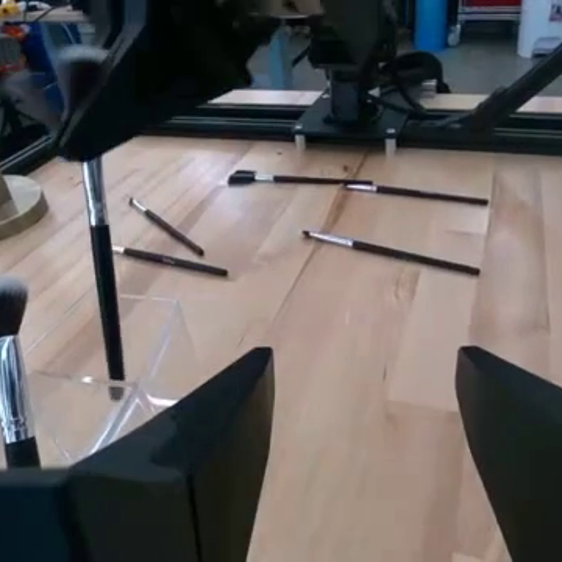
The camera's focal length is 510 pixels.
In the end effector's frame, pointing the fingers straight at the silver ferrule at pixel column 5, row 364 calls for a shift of 15cm left and 5cm down.
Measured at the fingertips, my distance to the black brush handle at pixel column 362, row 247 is 31cm.
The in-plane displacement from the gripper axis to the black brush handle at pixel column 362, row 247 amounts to 2cm right and 6cm down.
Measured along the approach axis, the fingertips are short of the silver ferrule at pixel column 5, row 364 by 9cm.
